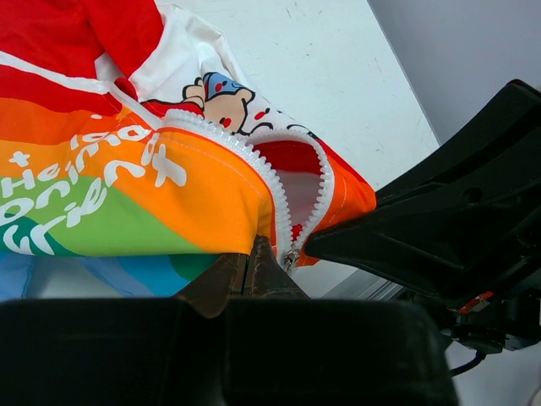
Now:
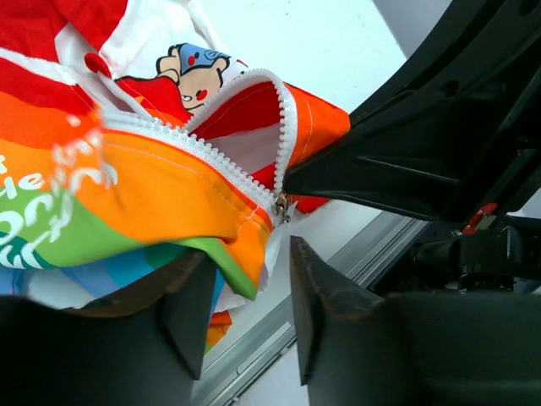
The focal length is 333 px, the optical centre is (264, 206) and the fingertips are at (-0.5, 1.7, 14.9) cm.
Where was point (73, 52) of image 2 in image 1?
[106, 74]
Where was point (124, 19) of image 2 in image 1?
[156, 51]
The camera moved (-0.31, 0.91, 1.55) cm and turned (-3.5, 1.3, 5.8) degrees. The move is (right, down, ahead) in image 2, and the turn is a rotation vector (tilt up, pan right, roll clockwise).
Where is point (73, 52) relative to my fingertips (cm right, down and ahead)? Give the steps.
In image 1: (106, 74)
Lens distortion: small, but the shift is too small to rely on once the turn is undone
Depth: about 29.3 cm
Right of the camera: about -17.1 cm
Down from the camera: about -13.8 cm
From the fingertips = (right, down, depth) - fingertips = (-17.1, -13.8, 29.3) - (-0.5, 1.7, 14.9) = (-16.6, -15.5, 14.4) cm
Between the fingers? no
